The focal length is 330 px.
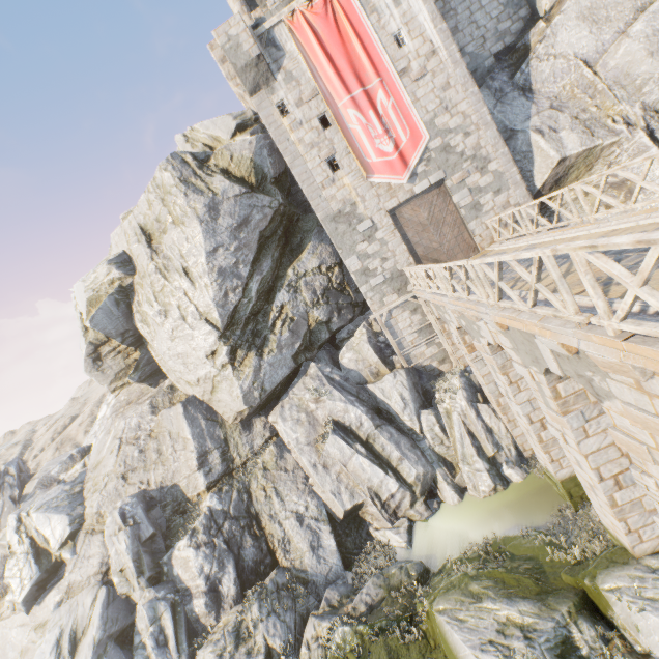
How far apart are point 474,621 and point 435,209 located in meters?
15.3

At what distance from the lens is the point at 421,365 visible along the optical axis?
56.2 feet

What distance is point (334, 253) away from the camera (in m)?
18.2

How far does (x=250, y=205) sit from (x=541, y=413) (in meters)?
15.8

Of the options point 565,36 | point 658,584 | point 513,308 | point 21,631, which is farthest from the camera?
point 21,631

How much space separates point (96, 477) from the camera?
19.6 meters

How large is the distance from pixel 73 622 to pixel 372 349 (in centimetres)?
1854

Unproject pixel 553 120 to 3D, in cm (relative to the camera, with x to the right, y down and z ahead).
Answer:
(1035, -964, 1531)

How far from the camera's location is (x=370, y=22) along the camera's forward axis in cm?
1481

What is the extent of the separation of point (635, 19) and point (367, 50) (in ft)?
35.8

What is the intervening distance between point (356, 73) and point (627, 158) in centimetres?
1217

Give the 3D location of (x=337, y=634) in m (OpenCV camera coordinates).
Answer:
(0.25, 9.84, 10.69)

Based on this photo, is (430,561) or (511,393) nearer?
(511,393)

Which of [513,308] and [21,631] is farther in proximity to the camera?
[21,631]

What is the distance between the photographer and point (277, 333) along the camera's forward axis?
1736cm

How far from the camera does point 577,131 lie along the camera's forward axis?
14.8m

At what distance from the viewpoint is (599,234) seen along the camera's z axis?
26.7 feet

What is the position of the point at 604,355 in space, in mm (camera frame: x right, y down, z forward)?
(3419, 328, 4121)

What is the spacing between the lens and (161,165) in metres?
18.0

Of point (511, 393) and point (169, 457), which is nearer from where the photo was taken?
point (511, 393)

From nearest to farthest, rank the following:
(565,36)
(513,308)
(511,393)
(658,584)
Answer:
1. (513,308)
2. (658,584)
3. (511,393)
4. (565,36)

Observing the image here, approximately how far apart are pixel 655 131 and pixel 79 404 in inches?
2470

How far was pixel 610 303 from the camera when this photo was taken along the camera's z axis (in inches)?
183
